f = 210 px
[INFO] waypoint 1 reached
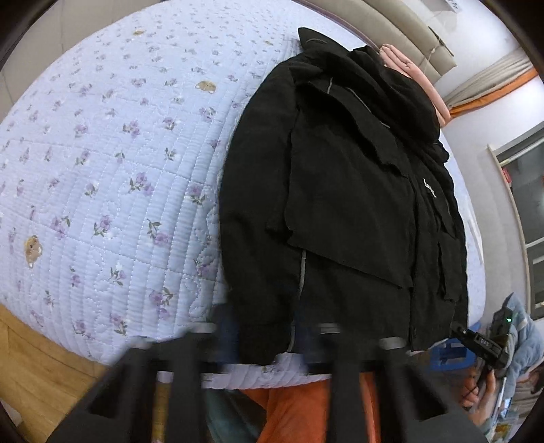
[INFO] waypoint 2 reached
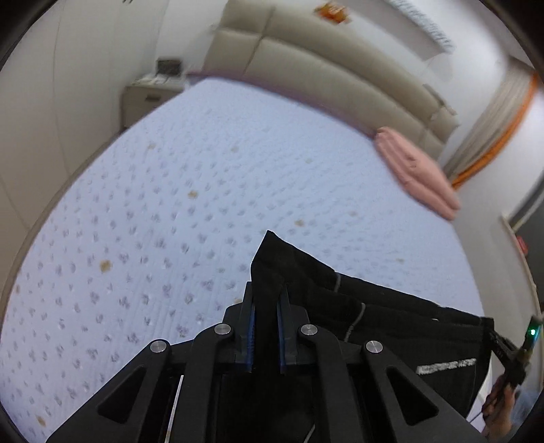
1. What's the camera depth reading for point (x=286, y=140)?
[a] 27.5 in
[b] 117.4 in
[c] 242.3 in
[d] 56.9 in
[a] 27.5 in
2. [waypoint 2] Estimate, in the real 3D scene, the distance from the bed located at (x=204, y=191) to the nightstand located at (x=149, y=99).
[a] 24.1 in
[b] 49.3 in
[b] 49.3 in
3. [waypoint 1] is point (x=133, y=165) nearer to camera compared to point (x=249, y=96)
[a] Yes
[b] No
[a] Yes
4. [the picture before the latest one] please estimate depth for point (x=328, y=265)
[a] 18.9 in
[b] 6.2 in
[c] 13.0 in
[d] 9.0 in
[b] 6.2 in
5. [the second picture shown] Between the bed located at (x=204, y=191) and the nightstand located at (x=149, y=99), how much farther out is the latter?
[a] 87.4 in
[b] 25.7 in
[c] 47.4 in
[b] 25.7 in
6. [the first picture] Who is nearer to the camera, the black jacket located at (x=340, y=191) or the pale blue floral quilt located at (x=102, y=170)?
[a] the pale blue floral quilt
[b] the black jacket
[a] the pale blue floral quilt
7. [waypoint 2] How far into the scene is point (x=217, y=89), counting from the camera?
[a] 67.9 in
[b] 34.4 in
[b] 34.4 in
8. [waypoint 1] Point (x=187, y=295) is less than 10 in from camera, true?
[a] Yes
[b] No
[a] Yes
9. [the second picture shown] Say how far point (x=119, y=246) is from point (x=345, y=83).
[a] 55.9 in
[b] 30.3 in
[a] 55.9 in
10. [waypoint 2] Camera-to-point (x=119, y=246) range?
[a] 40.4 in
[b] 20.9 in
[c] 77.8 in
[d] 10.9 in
[d] 10.9 in
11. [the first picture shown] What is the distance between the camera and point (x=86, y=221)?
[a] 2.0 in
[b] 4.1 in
[b] 4.1 in
